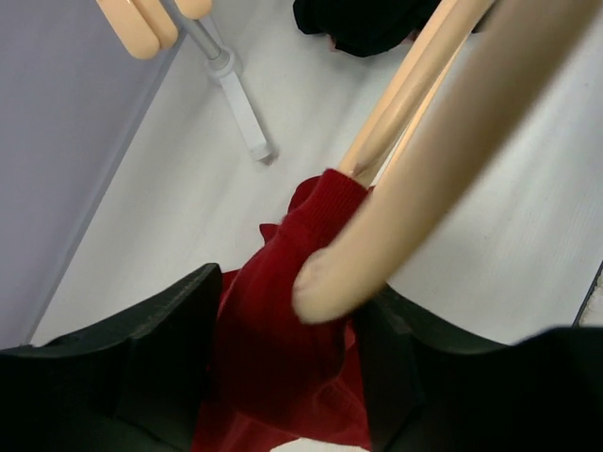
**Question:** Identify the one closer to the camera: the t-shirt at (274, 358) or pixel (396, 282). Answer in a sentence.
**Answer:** Of pixel (396, 282) and the t-shirt at (274, 358), the one nearer the lens is the t-shirt at (274, 358).

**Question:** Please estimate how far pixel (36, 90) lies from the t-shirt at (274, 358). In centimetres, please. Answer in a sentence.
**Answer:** Pixel (36, 90) and the t-shirt at (274, 358) sit about 58.8 cm from each other.

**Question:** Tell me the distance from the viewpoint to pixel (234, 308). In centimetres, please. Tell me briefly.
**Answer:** The depth of pixel (234, 308) is 11.5 cm.

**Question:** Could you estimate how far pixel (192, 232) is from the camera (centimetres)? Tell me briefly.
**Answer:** The depth of pixel (192, 232) is 57.9 cm.

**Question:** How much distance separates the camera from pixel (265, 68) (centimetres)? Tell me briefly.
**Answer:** Pixel (265, 68) sits 58.8 cm from the camera.

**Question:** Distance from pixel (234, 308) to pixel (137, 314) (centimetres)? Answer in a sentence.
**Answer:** The actual distance between pixel (137, 314) and pixel (234, 308) is close to 3.2 cm.

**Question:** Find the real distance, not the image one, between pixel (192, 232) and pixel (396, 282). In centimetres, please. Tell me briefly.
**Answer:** The estimated distance from pixel (396, 282) to pixel (192, 232) is 31.6 cm.

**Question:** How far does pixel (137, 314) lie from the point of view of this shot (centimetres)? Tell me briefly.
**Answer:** The range from the camera to pixel (137, 314) is 8.9 cm.

